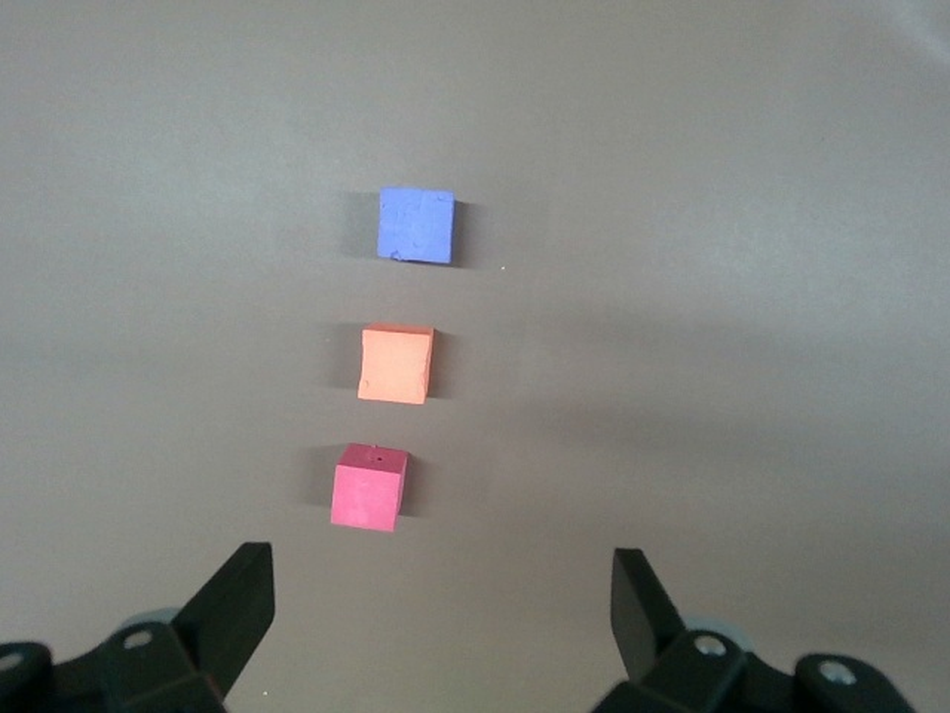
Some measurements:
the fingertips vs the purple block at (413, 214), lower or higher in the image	Lower.
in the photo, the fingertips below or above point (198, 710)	Above.
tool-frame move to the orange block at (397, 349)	2.5 inches to the left, 1.7 inches up, 13.5 inches forward.
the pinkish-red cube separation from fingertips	14.7 inches.
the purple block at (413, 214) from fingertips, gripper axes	1.8 inches to the left, 6.2 inches up, 13.1 inches forward.
